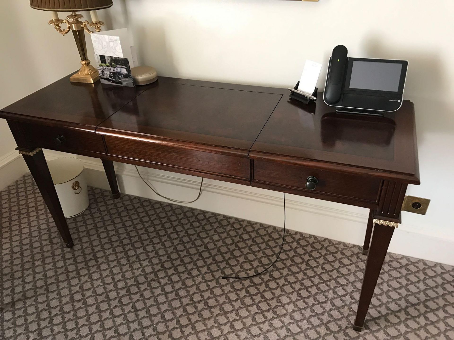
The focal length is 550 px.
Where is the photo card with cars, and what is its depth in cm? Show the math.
Position in the image: (114, 56)
Endpoints: (107, 31), (121, 85)
Span in the image = √((121 - 107)² + (85 - 31)²) = 56 px
Real span ≈ 20.5 cm
Distance from the camera = focal length × real span / span in the image = 550 × 20.5 / 56 = 201.3 cm
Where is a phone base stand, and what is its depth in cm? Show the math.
Position in the image: (359, 111)
Endpoints: (336, 109), (384, 113)
Span in the image = √((384 - 336)² + (113 - 109)²) = 48 px
Real span ≈ 15.9 cm
Distance from the camera = focal length × real span / span in the image = 550 × 15.9 / 48 = 182.2 cm
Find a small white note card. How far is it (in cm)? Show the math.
Position in the image: (309, 77)
Endpoints: (304, 93), (314, 61)
Span in the image = √((314 - 304)² + (93 - 61)²) = 34 px
Real span ≈ 11.3 cm
Distance from the camera = focal length × real span / span in the image = 550 × 11.3 / 34 = 182.8 cm
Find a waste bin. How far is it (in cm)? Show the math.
Position in the image: (70, 184)
Endpoints: (62, 158), (77, 214)
Span in the image = √((77 - 62)² + (214 - 158)²) = 58 px
Real span ≈ 26.2 cm
Distance from the camera = focal length × real span / span in the image = 550 × 26.2 / 58 = 248.4 cm
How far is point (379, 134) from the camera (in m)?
1.71
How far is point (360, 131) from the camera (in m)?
1.73
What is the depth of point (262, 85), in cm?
207.8
